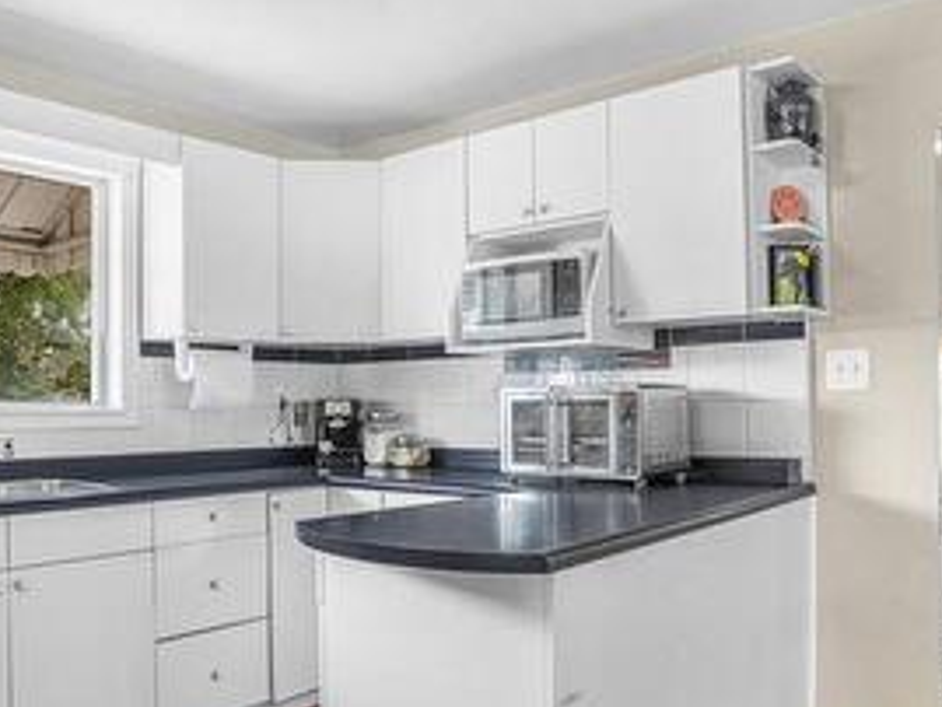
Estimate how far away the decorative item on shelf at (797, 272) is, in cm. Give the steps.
Edge pixels: (794, 244), (794, 308)
True span ~ 19.7 cm
Span in pixels = 308 - 244 = 64 px
Focal length ~ 870 px
Depth = focal length * true span / span in pixels = 870 * 19.7 / 64 = 267.8 cm
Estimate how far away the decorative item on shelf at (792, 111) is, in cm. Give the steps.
Edge pixels: (798, 74), (799, 142)
True span ~ 21.3 cm
Span in pixels = sqrt((799 - 798)**2 + (142 - 74)**2) = 68 px
Depth = focal length * true span / span in pixels = 870 * 21.3 / 68 = 272.5 cm
